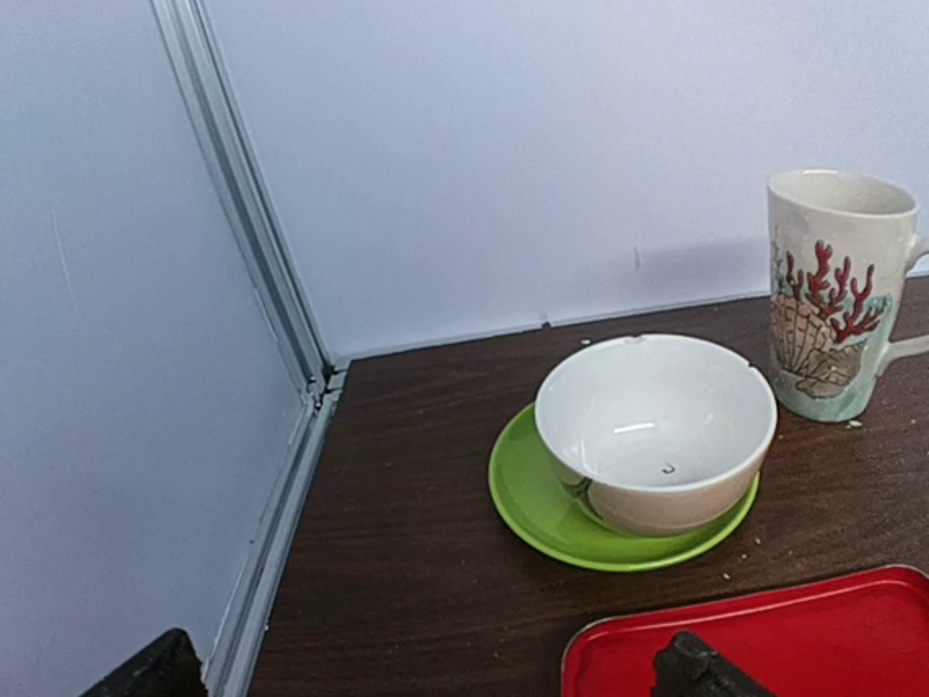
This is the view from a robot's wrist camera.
Operator: To push the shell-print mug aside, should the gripper travel along the left or right part of the frame?
Robot: Right.
Operator: A gripper heading camera-left to come level with the shell-print mug halts here. Which error is this, stopped short or overshot?
Robot: Overshot.
